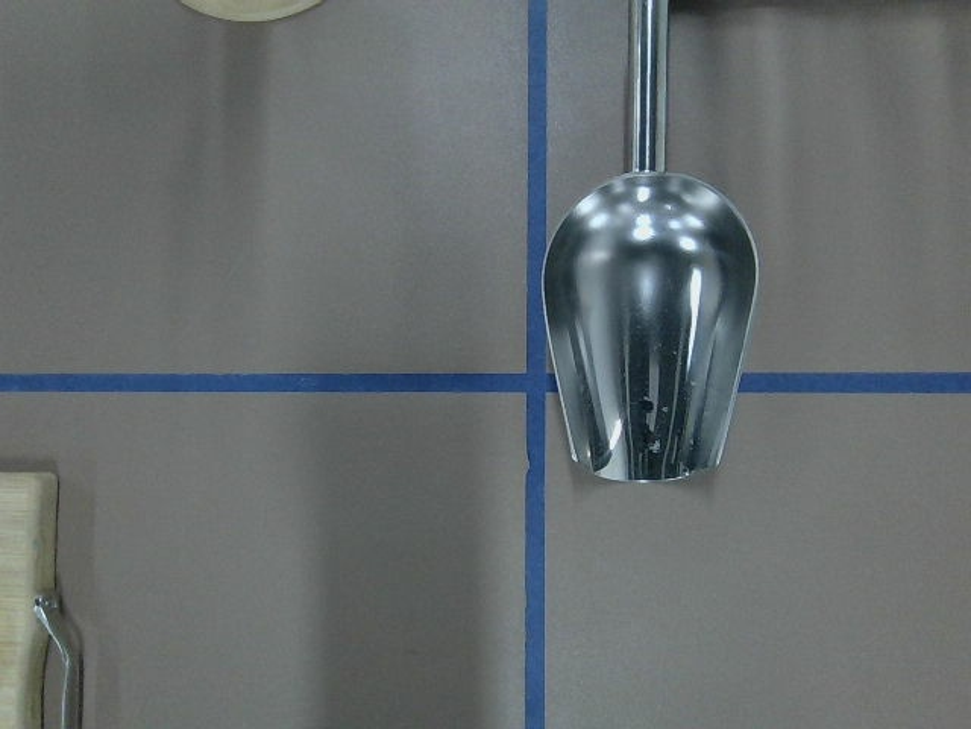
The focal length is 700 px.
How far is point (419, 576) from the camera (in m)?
0.362
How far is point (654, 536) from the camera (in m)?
0.352
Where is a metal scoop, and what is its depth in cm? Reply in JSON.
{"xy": [653, 266], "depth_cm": 31.1}
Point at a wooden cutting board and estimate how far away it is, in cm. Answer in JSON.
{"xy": [28, 494], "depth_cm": 36.7}
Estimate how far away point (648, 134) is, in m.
0.319
